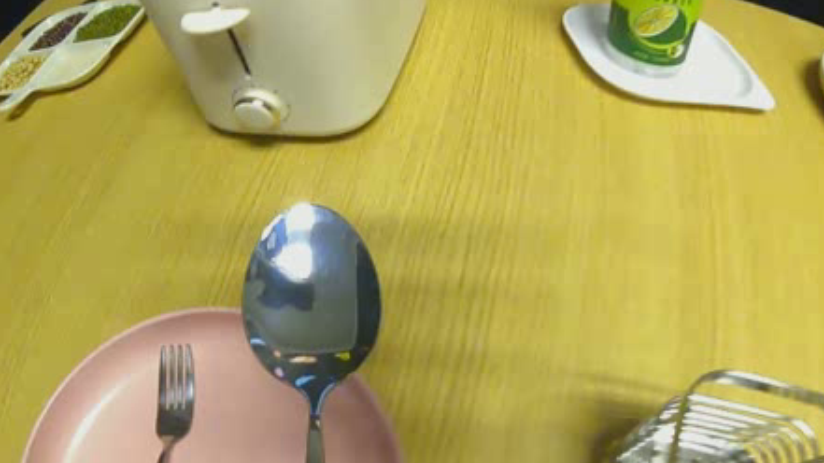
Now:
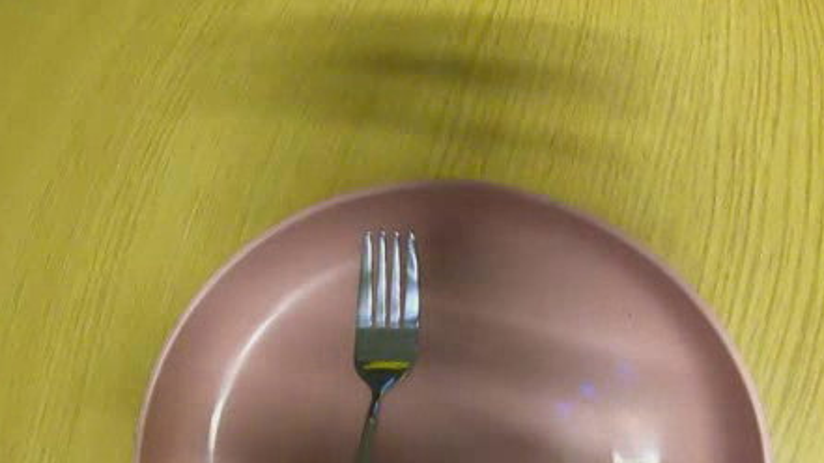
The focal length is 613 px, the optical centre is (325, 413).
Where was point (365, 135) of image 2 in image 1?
[169, 286]
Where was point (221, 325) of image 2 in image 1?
[72, 409]
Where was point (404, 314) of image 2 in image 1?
[186, 395]
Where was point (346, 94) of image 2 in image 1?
[161, 258]
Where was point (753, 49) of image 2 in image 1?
[440, 185]
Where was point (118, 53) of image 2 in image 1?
[22, 225]
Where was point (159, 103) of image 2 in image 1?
[46, 265]
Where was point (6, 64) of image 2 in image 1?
out of view
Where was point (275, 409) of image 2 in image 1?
out of view
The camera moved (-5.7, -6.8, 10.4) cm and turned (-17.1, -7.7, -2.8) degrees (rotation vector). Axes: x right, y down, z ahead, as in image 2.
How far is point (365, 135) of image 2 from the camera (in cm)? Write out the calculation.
Same point in image 1: (169, 286)
Lens distortion: too large to triangulate
Depth ~ 21.4 cm
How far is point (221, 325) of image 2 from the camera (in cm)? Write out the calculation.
Same point in image 1: (72, 409)
Lens distortion: too large to triangulate
Depth ~ 21.1 cm
